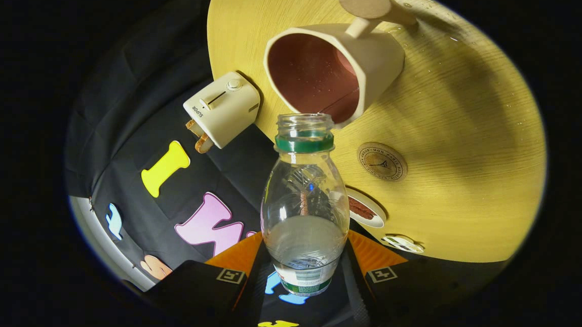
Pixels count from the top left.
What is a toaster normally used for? Toasting bread
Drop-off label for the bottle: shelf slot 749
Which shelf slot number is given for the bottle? The bottle should go in shelf slot 749.
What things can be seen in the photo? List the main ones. Bottle, cream cup, toy toaster, colourful letters, round yellow surface
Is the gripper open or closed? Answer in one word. Closed
is the cream toaster at (223, 108) behind the round printed coaster at (383, 161) depth-wise yep
